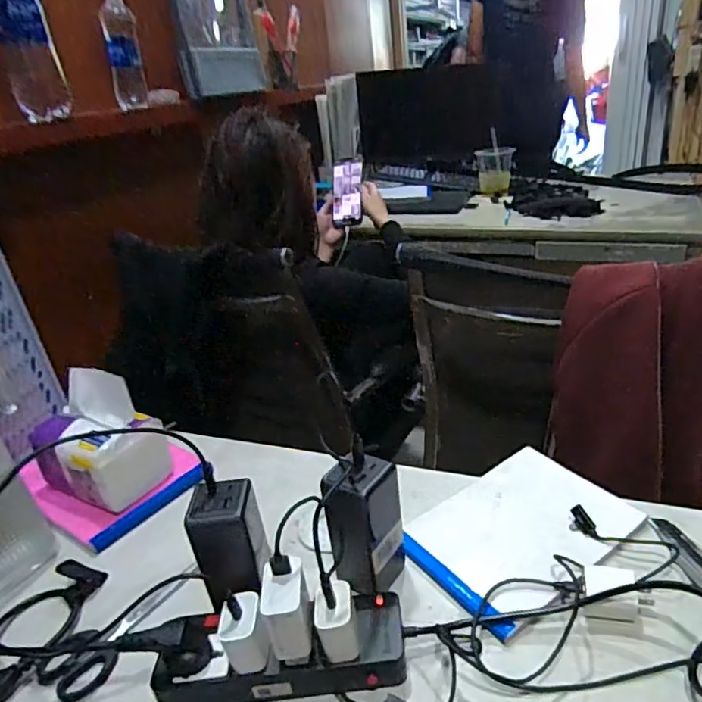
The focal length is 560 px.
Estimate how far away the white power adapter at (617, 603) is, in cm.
48.4
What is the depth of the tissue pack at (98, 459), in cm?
65.1
